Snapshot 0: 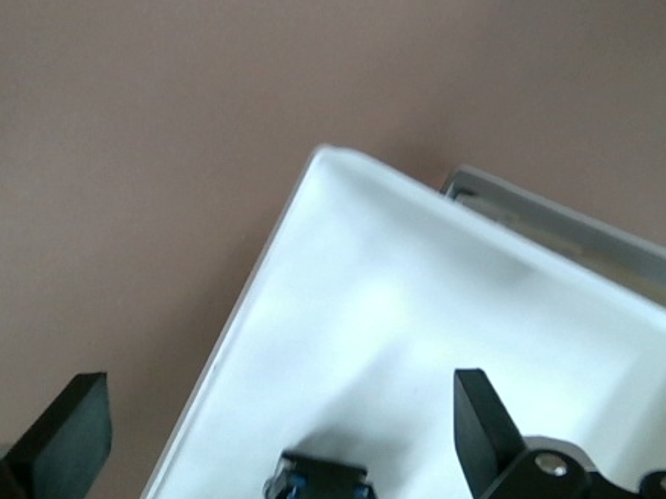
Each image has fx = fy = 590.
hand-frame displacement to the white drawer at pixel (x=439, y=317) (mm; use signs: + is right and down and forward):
(+53, -1, +45)
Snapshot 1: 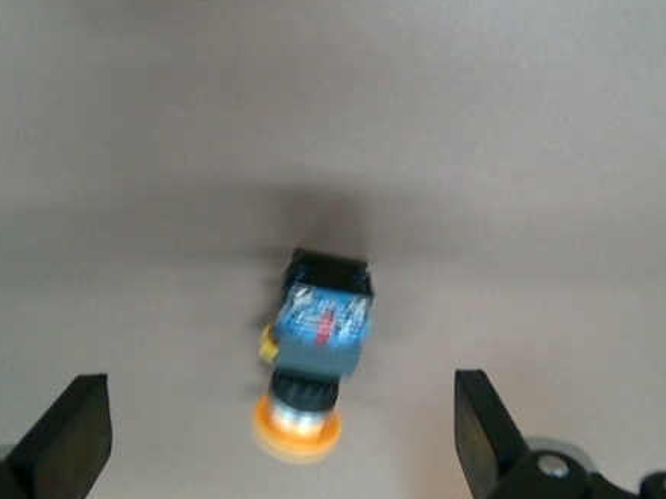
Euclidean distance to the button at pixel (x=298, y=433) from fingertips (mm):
89
